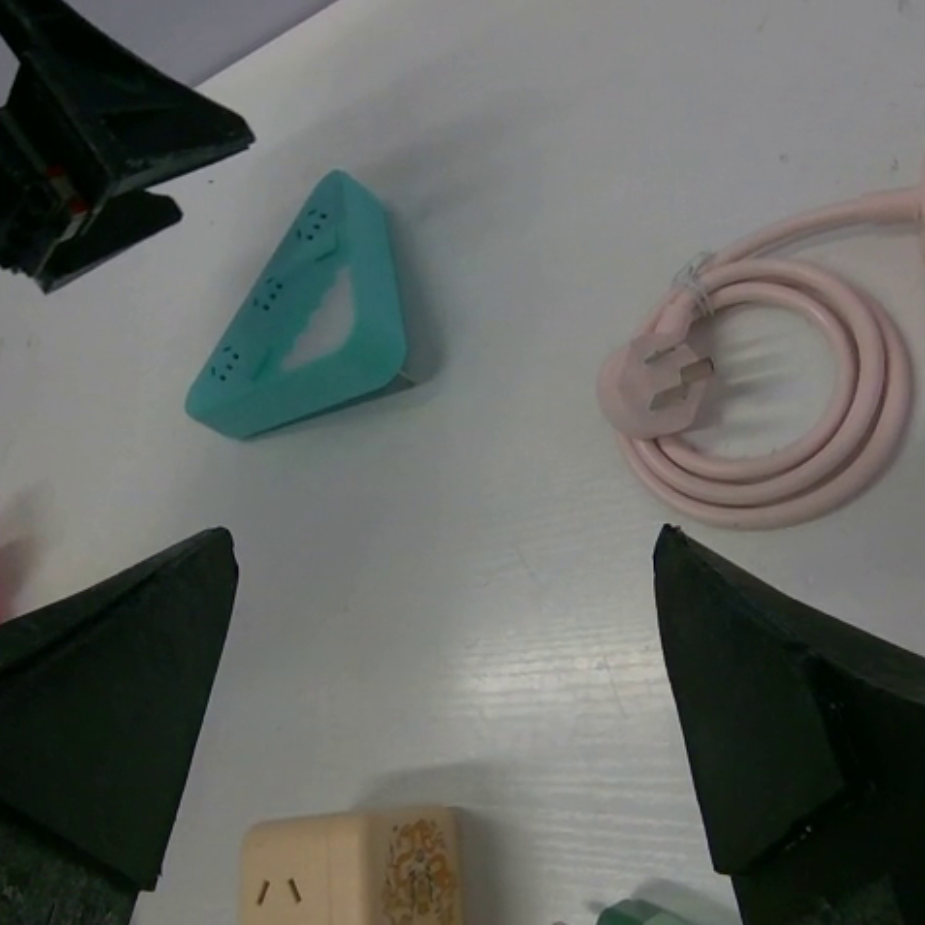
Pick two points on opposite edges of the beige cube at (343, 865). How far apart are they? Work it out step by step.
Real size ≈ 7.4 cm
Edges: (243, 865), (458, 865)
Size in the image = 458 - 243 = 215 px
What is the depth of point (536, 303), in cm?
34.4
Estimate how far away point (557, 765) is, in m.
0.271
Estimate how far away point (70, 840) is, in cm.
9.1
